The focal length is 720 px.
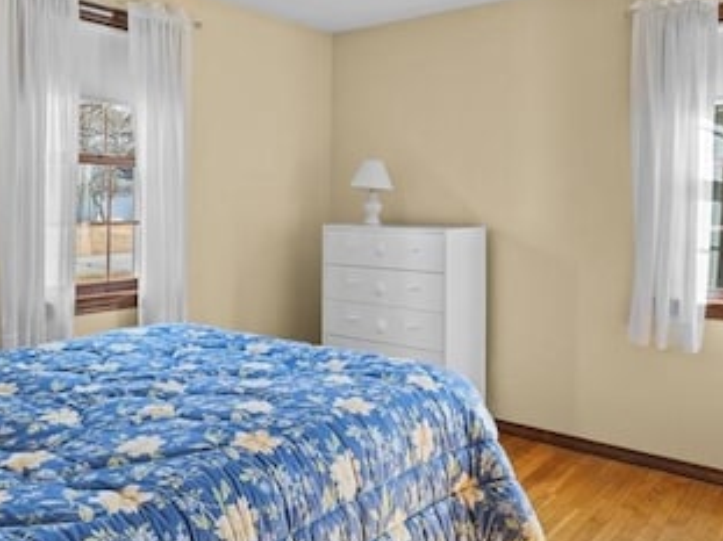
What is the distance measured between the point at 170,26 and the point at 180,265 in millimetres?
1289

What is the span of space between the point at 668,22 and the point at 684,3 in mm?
106

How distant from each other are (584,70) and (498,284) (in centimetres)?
127

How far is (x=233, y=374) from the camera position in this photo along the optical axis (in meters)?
2.32

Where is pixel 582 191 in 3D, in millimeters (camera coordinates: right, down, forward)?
(1165, -435, 3967)

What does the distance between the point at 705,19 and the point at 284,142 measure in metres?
2.43

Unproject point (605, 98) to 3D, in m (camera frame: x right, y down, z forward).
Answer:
(1.27, -0.91, 3.86)

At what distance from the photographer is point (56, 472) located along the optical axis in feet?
5.00

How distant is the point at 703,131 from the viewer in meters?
3.52

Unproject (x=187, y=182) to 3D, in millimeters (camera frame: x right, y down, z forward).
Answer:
(-961, -486, 3859)

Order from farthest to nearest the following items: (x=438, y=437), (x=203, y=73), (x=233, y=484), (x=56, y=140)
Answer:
(x=203, y=73)
(x=56, y=140)
(x=438, y=437)
(x=233, y=484)

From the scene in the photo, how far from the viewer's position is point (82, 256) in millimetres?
3580

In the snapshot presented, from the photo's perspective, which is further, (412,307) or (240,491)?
(412,307)

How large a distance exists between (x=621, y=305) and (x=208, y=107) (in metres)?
2.49

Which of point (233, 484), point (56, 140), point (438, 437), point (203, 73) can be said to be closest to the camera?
point (233, 484)

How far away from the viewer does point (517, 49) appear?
13.5ft

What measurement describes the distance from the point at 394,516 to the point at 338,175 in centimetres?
331

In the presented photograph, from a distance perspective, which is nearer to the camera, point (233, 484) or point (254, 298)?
point (233, 484)

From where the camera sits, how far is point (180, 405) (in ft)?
6.51

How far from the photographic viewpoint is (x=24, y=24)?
3.04m

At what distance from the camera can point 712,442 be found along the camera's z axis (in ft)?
12.2

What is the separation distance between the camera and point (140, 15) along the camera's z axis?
3548 millimetres
